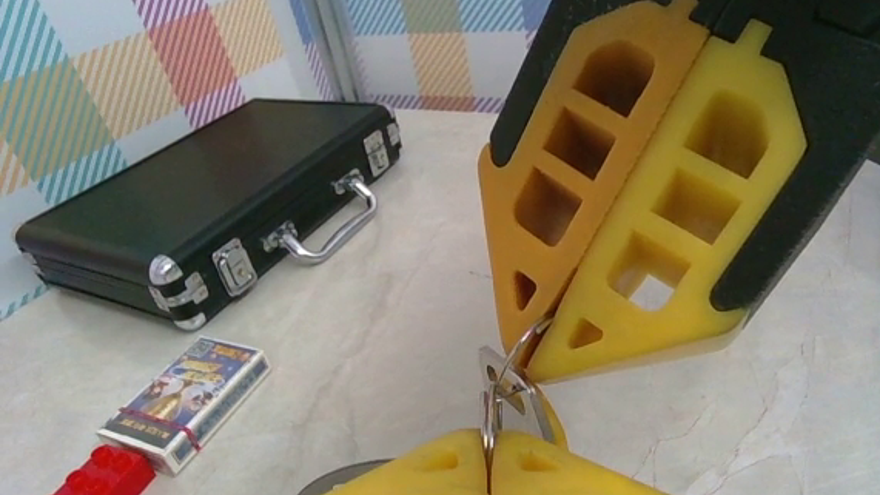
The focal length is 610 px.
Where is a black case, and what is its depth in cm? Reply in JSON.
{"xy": [142, 241], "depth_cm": 44.7}
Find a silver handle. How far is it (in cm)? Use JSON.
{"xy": [285, 238], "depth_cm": 50.0}
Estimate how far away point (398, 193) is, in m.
0.594
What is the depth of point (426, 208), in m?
0.559
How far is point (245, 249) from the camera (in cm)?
47.3
